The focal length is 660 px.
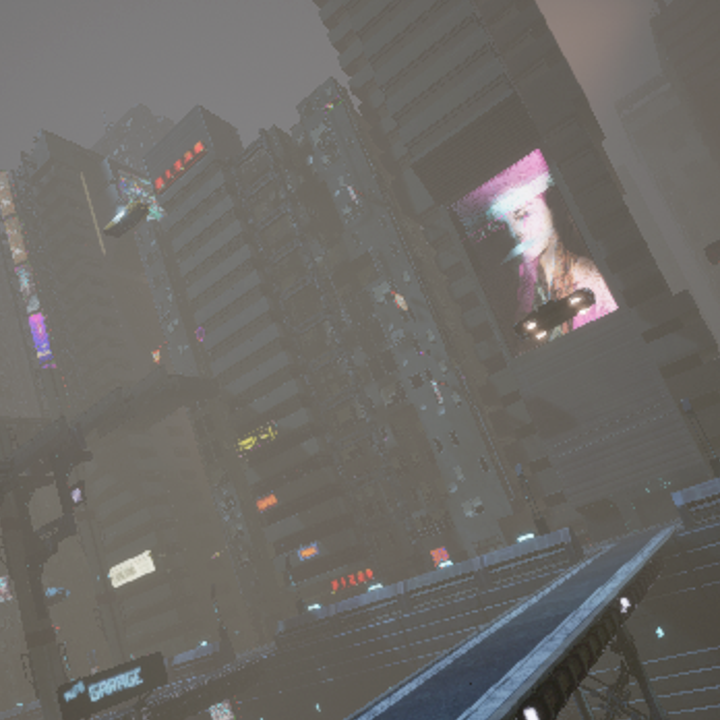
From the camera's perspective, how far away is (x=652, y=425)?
162ft

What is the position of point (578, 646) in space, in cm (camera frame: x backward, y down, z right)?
(-2056, 894, 670)

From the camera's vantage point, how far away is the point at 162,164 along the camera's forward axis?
74375 millimetres

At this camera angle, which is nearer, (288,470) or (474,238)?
(288,470)

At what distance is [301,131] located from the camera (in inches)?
2874

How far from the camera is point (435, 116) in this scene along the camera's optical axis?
187 ft

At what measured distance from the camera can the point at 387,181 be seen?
7423 cm

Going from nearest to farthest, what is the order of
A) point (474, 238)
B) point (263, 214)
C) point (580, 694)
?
point (580, 694), point (263, 214), point (474, 238)

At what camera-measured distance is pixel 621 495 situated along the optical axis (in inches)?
1949

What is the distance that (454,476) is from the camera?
5722 centimetres

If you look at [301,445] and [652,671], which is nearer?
[652,671]

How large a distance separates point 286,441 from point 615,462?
28.6m

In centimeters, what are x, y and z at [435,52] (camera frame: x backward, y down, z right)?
(-5786, -2462, 575)

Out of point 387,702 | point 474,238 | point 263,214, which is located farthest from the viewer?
point 474,238

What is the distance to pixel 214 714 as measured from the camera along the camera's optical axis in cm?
5129

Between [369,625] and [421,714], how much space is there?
34.1m

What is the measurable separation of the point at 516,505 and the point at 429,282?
24.6 meters

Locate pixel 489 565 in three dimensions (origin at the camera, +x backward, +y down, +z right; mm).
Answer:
(-42706, 13399, 8213)

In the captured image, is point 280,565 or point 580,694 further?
point 280,565

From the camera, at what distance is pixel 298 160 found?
7244cm

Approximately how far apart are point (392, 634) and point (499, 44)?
49.6m

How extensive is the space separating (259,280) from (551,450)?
104 ft

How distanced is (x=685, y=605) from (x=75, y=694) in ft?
111
